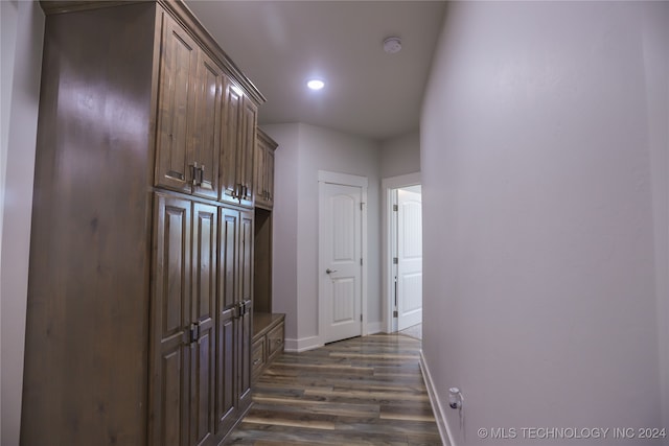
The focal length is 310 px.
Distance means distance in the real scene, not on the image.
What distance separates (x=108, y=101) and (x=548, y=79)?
1.69m

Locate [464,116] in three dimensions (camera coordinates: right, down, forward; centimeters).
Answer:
(62, -51, 148)

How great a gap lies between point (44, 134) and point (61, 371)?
42.5 inches

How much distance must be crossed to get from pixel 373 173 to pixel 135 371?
3.73 meters

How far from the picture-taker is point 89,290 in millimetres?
1375

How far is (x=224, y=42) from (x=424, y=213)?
6.99 feet

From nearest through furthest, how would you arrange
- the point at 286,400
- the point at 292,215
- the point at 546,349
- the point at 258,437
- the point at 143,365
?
the point at 546,349
the point at 143,365
the point at 258,437
the point at 286,400
the point at 292,215

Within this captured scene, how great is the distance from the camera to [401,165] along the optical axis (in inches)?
169

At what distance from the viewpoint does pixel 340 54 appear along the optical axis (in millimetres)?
2447

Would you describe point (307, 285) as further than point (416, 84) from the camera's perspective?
Yes

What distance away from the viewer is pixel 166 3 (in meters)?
1.43

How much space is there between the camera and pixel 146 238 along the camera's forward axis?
1354mm

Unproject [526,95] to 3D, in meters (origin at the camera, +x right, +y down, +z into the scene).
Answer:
(0.54, -0.36, 0.88)

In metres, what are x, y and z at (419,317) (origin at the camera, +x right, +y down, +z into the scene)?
(1.37, 1.51, 4.97)

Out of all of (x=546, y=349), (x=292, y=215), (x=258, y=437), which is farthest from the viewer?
(x=292, y=215)

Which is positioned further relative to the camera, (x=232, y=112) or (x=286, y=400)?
(x=286, y=400)

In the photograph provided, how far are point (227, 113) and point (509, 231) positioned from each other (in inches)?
69.7

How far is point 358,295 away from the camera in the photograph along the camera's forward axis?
4223mm

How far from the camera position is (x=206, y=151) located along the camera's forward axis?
1.76m

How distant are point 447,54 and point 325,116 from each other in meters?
1.97

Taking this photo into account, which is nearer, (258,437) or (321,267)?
(258,437)

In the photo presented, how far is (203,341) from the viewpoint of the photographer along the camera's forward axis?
1.73 metres

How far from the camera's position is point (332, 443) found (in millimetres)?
1968
